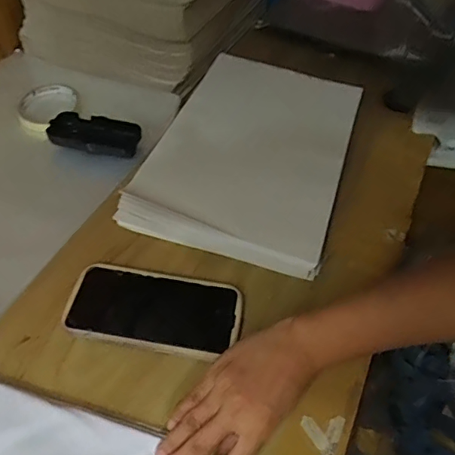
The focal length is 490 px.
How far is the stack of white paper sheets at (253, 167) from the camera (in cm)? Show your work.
Endpoints: (123, 189), (325, 239)
Real size ≈ 26.0 cm
Apparent size = √((325 − 123)² + (239 − 189)²) = 208 px
Depth = focal length × real size ÷ apparent size = 490 × 26.0 ÷ 208 = 61.2 cm
